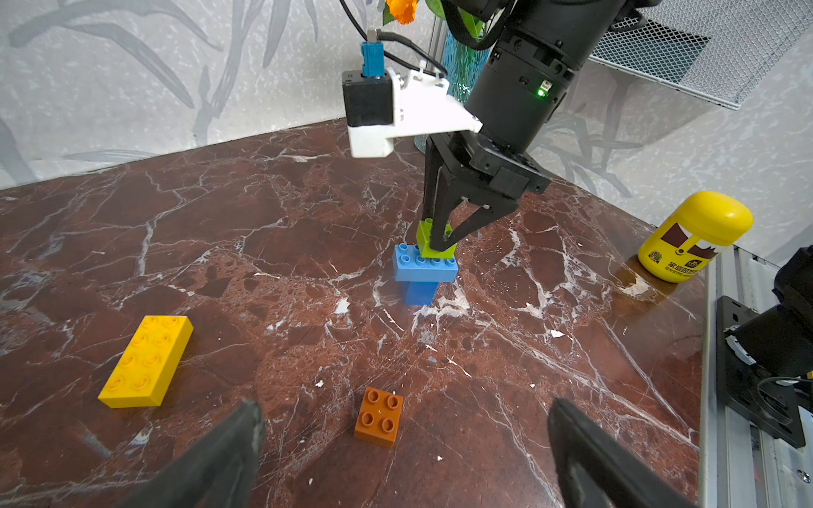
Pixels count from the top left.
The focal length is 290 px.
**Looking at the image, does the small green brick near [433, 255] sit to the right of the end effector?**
Yes.

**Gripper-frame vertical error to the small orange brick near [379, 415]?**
12.0 cm down.

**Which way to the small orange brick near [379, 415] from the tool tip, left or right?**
Left.

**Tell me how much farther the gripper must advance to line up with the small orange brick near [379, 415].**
8.3 cm.

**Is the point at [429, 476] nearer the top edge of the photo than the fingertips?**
No.

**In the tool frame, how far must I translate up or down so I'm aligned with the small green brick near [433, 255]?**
4.0 cm down.

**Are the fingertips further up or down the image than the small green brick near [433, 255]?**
Down.

